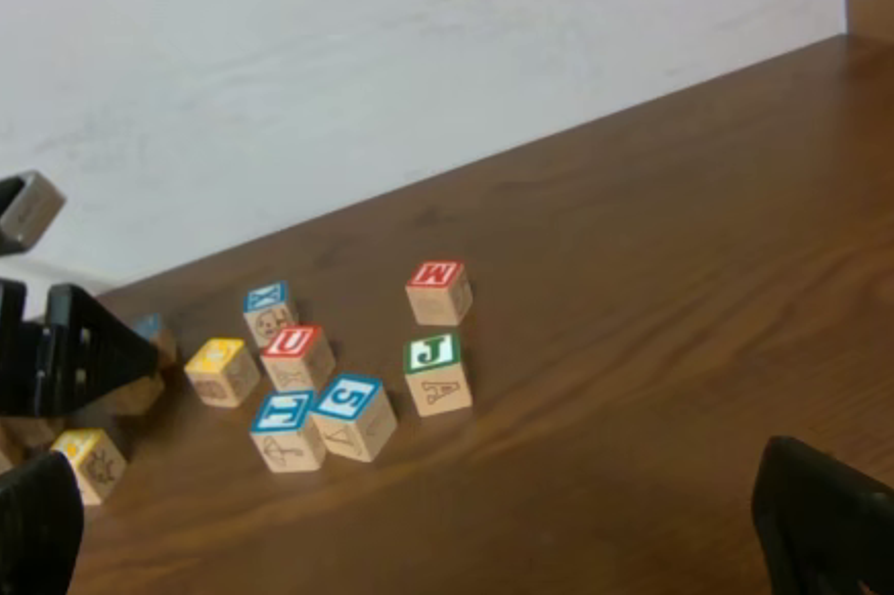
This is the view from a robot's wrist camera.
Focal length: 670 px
<question>If you stood beside the camera facing the same way as the lens, which side is the cube seen at (285,434) on, right or left?</question>
<answer>left</answer>
<question>Were the cube seen at (285,434) dragged directly away from the gripper, would it drift right or left in this view?</question>
<answer>left</answer>
